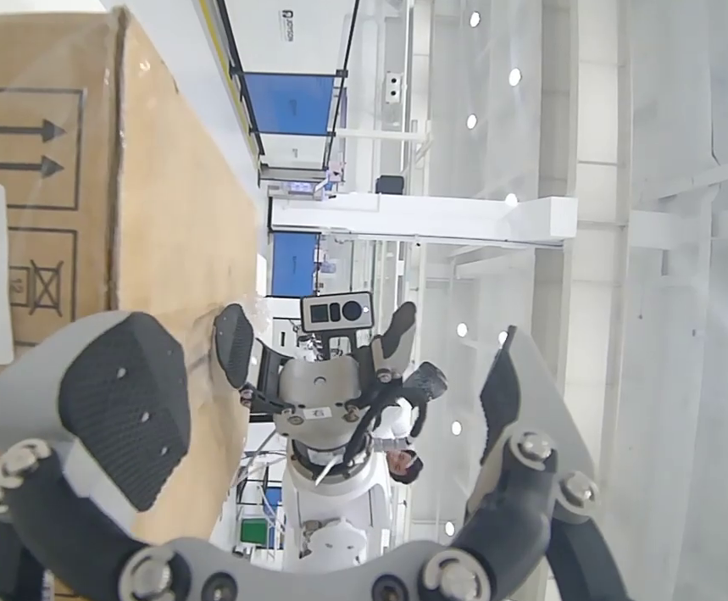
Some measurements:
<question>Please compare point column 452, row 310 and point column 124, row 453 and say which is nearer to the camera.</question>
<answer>point column 124, row 453</answer>
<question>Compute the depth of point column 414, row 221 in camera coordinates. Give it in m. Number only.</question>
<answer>7.01</answer>
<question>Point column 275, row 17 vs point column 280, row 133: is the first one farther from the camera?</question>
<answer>Nope.</answer>
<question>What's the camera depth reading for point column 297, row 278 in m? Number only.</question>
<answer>7.38</answer>
